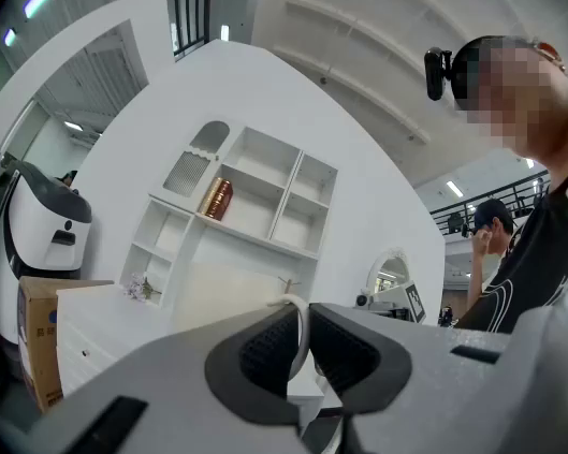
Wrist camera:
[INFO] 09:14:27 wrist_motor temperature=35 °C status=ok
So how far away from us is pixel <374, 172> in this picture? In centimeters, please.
134.3 cm
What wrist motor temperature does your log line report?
35 °C
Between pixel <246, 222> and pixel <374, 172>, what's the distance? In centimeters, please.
123.2 cm
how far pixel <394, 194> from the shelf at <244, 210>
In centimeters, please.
137.8 cm
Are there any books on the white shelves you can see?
Yes, there are.
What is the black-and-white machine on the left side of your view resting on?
It is sitting on top of a cardboard box.
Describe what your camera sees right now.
A gripper with black jaws is in front of a white shelving unit holding reddish-brown books, with people on the right and a black-and-white machine on the left.
